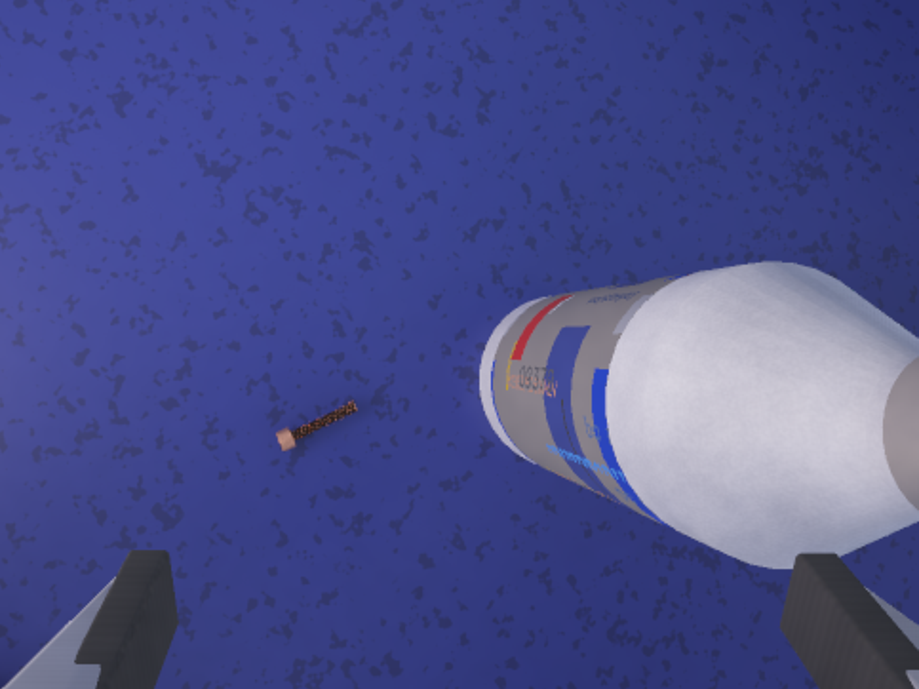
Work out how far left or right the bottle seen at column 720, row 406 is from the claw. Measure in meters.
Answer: Right 0.054 m
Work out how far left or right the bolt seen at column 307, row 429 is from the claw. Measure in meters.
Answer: Left 0.042 m
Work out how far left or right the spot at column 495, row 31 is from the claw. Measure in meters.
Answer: Right 0.031 m
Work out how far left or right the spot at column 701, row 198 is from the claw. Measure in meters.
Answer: Right 0.120 m
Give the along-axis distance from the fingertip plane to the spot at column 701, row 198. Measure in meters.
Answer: 0.220 m
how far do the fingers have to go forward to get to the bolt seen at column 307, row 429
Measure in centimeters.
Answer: 15.0 cm
